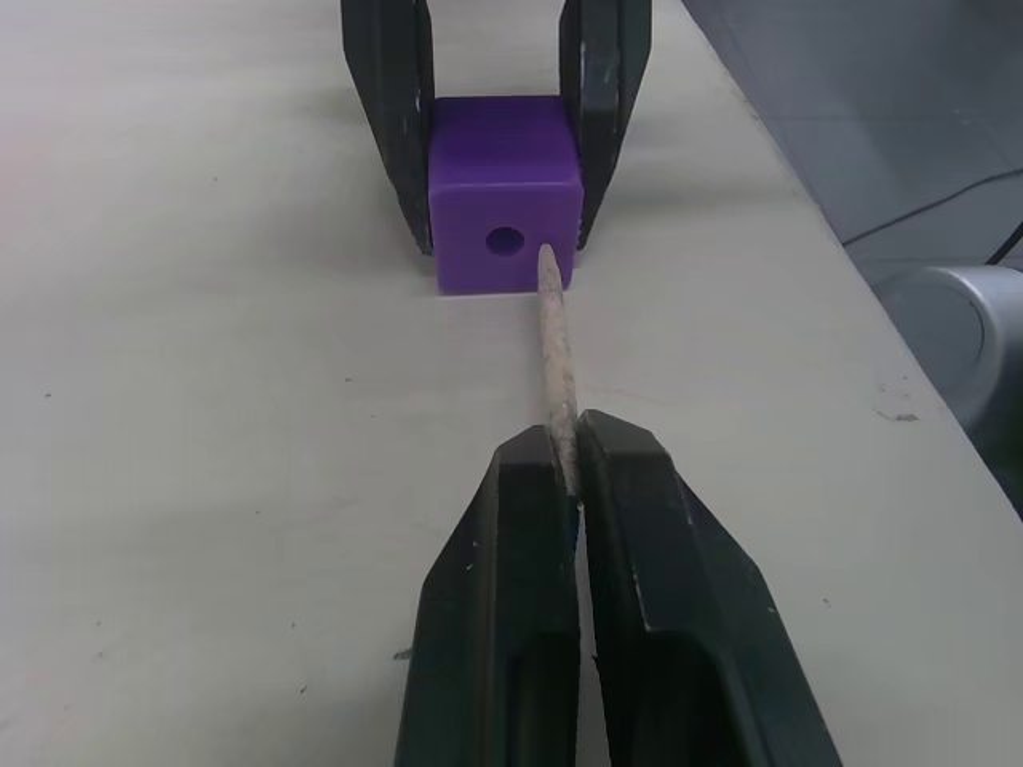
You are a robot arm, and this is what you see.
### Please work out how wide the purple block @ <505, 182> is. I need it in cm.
2.8 cm

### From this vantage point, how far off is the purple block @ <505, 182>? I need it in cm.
11.4 cm

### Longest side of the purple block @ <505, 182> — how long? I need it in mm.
40 mm

